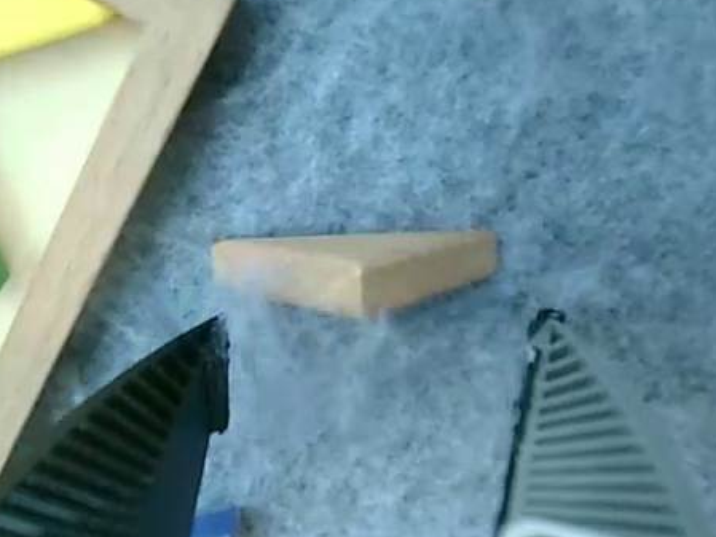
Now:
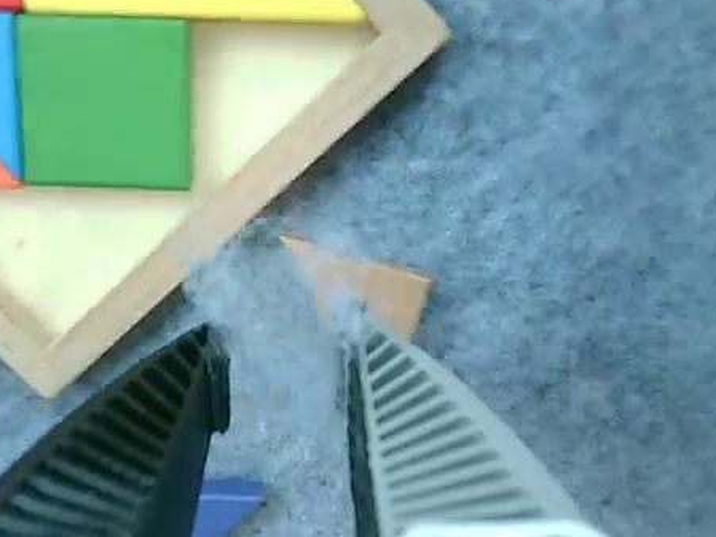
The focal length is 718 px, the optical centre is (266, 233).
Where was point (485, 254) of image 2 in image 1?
[367, 174]
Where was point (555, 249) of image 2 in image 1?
[454, 134]
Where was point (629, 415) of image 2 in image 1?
[638, 295]
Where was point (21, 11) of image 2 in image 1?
out of view
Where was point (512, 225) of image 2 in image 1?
[384, 126]
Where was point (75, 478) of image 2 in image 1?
on the gripper
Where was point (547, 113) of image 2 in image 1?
out of view
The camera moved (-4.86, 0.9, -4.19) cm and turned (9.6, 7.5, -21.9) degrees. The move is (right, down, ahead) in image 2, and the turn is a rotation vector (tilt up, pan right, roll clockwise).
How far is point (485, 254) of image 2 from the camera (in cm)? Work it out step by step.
Same point in image 1: (367, 174)
Lens distortion: small
Corrected for the turn = (367, 174) rotated by (-9.6, -7.5, 21.9) degrees = (266, 316)
Shift in x = 266 - 485 = -219 px
Pixels from centre = 266 - 266 = 0 px
Depth = (focal length * move right - pixels from centre * move ahead) / shift = (718 * (-4.86) - 0 * (-4.19)) / (-219) = (-3489.48 - 0) / (-219) = -3489.48 / (-219) = 15.9 cm
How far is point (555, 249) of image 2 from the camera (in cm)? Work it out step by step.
Same point in image 1: (454, 134)
Lens distortion: small
Corrected for the turn = (454, 134) rotated by (-9.6, -7.5, 21.9) degrees = (358, 311)
Shift in x = 358 - 555 = -197 px
Pixels from centre = 358 - 266 = 92 px
Depth = (focal length * move right - pixels from centre * move ahead) / shift = (718 * (-4.86) - 92 * (-4.19)) / (-197) = (-3489.48 - (-385.48)) / (-197) = -3104 / (-197) = 15.8 cm
